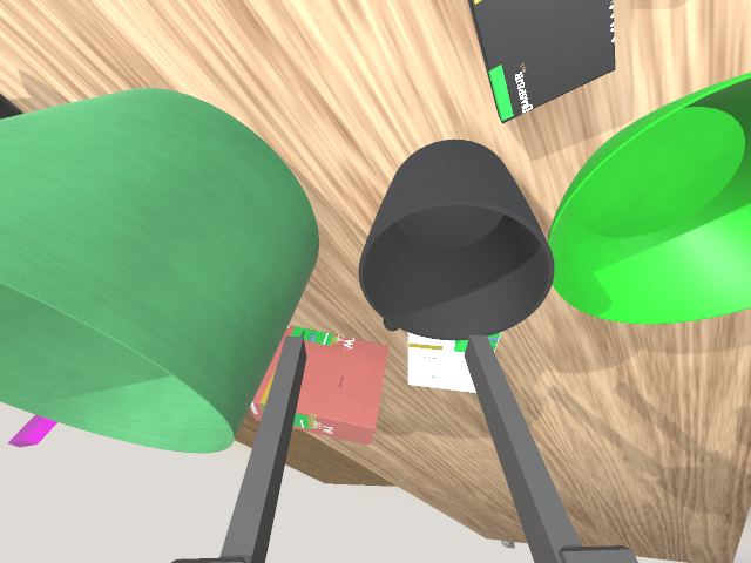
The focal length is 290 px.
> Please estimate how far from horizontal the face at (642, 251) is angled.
About 60°.
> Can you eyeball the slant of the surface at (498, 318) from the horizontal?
About 89°.
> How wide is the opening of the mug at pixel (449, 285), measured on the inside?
About 4 inches.
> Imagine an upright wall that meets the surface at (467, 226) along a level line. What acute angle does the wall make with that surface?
About 90°.
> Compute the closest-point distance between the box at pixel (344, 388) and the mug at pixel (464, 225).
About 5 inches.
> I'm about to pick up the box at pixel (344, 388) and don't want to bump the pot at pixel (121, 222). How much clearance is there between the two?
About 2 inches.
